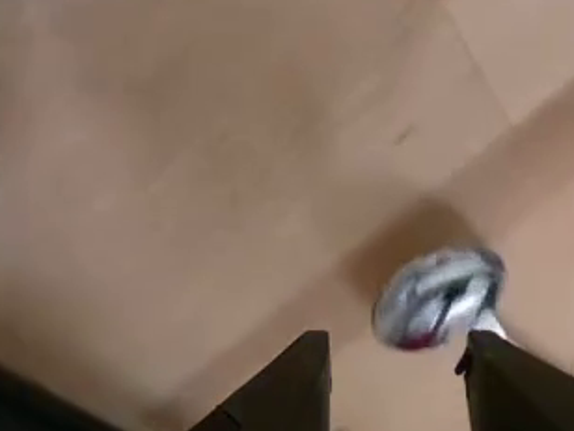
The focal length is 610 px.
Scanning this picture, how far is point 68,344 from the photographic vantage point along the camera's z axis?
147 millimetres

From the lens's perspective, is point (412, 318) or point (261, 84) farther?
point (412, 318)

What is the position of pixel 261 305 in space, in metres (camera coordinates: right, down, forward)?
(-0.006, 0.023, 0.155)

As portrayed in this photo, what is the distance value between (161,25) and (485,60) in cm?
7.0

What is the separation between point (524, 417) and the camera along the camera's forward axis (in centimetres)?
7.5

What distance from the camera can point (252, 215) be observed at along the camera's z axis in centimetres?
14.1

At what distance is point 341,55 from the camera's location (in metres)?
0.126

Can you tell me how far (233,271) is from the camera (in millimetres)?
148

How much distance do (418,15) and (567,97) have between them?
47 millimetres

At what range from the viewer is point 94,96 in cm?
12.0

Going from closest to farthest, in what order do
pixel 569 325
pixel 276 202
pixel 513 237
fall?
pixel 276 202 → pixel 513 237 → pixel 569 325

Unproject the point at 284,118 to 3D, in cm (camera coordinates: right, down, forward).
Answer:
(0.0, -2.0, 13.0)

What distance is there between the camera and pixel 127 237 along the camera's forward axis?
0.137 m

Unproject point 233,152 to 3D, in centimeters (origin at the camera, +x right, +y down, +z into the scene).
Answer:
(-1.1, -1.3, 13.2)

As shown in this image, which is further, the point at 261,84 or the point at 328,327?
the point at 328,327

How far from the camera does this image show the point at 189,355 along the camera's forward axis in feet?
0.519

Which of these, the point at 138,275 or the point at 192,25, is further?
the point at 138,275

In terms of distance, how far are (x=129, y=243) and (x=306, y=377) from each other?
68 mm

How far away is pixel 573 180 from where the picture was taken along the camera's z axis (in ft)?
0.516

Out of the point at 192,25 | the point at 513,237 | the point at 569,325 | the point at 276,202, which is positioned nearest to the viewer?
the point at 192,25

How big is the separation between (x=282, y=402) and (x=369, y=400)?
118 millimetres

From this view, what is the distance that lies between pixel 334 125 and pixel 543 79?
0.052 m

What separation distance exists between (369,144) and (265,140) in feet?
0.079
